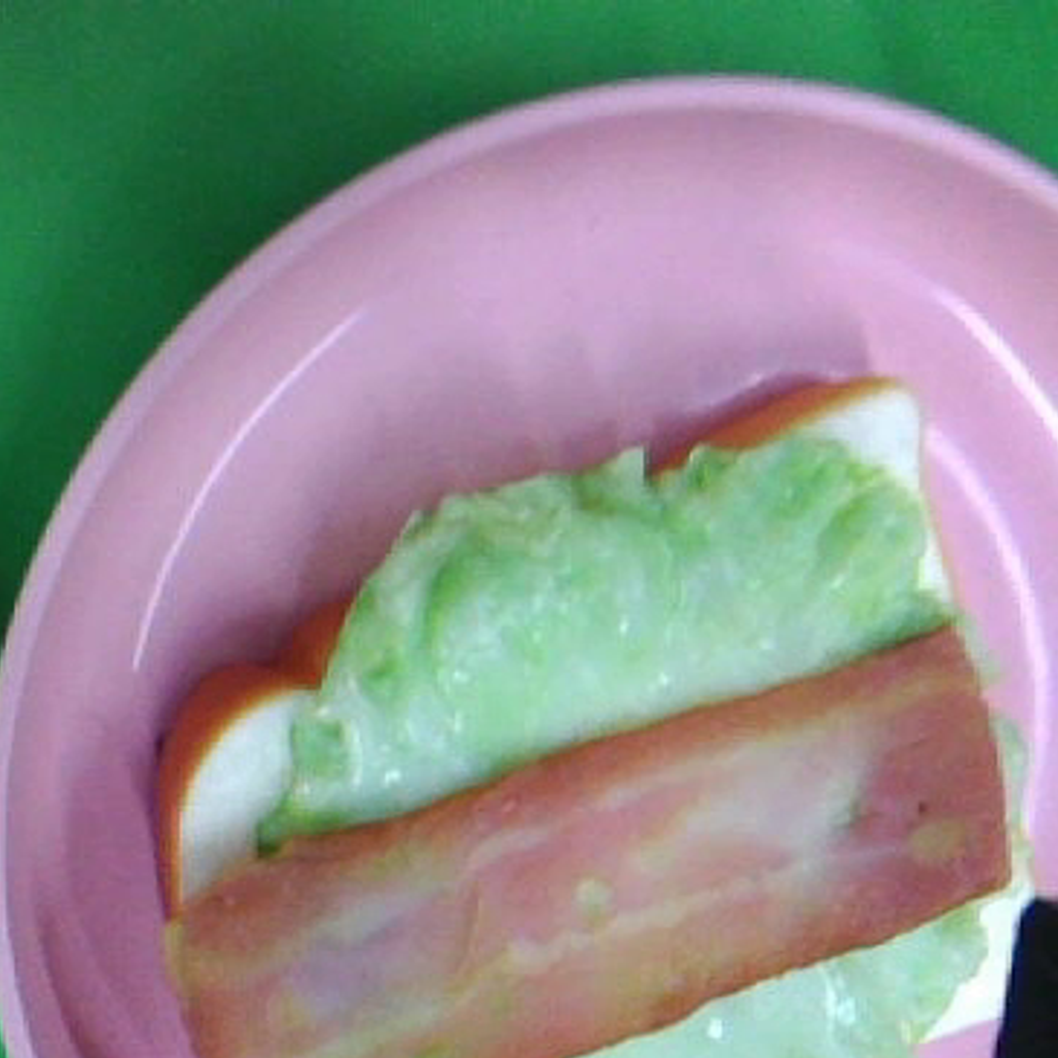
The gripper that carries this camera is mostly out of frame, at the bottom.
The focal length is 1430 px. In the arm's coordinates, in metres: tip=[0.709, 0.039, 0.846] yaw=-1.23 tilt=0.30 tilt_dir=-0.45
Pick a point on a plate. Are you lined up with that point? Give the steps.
Plate: pixel (543, 291)
Where the gripper would land: (287, 767)
Gap right in the image ≈ 0.041 m
Gap up in the image ≈ 0.068 m
Image right, in the arm's axes = (cos(yaw), sin(yaw)) = (cos(-1.23), sin(-1.23)) = (0.334, -0.942)
Image up, in the arm's axes = (-sin(yaw), cos(yaw)) = (0.942, 0.334)
Move = gap right * image right + gap up * image up = 0.041 * (0.334, -0.942) + 0.068 * (0.942, 0.334) = (0.078, -0.016) m
Goal = tip + move = (0.709, 0.039) + (0.078, -0.016) = (0.787, 0.023) m
Distance to move = sqrt(0.078^2 + (-0.016)^2) = 0.080 m
Lined up (within 0.02 m)? 0.080 >= 0.02, so no
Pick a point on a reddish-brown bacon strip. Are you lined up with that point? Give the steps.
Reddish-brown bacon strip: pixel (384, 972)
Where the gripper would land: (287, 767)
Gap right in the image ≈ 0.013 m
Gap up in the image ≈ -0.028 m
Image right, in the arm's axes = (cos(yaw), sin(yaw)) = (cos(-1.23), sin(-1.23)) = (0.334, -0.942)
Image up, in the arm's axes = (-sin(yaw), cos(yaw)) = (0.942, 0.334)
Move = gap right * image right + gap up * image up = 0.013 * (0.334, -0.942) + (-0.028) * (0.942, 0.334) = (-0.022, -0.022) m
Goal = tip + move = (0.709, 0.039) + (-0.022, -0.022) = (0.687, 0.017) m
Distance to move = sqrt((-0.022)^2 + (-0.022)^2) = 0.031 m
Lined up (within 0.02 m)? 0.031 >= 0.02, so no
